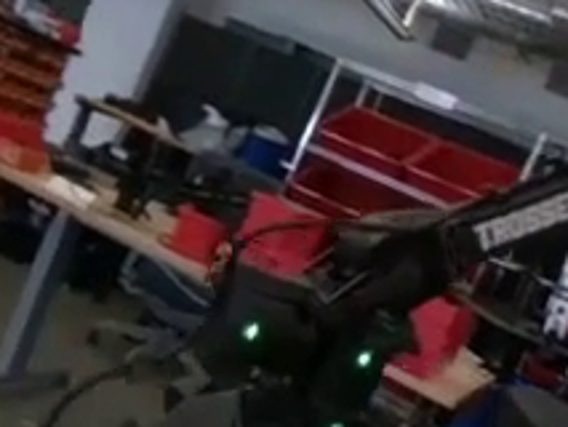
I'm checking: the surface at <404, 382> further than 500 cm from the camera?
A) Yes
B) No
B)
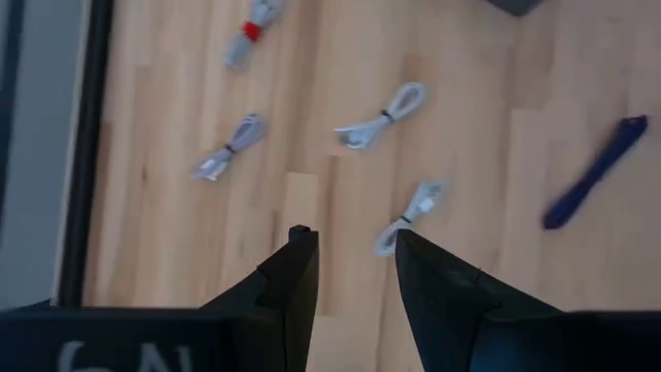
I'm checking: the surface at <114, 54> further than 82 cm from the camera?
A) Yes
B) No
B)
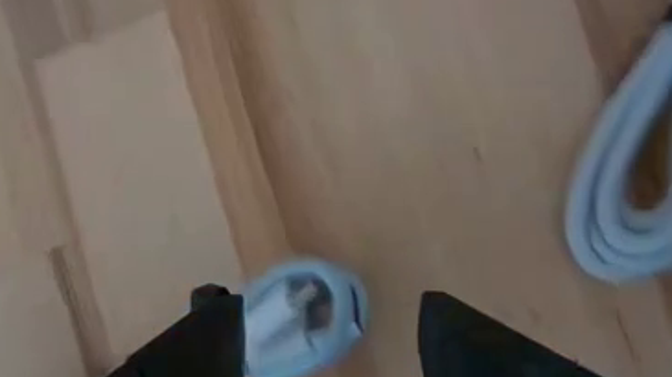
I'm checking: the surface at <6, 41> further than 8 cm from the camera?
A) No
B) Yes
B)
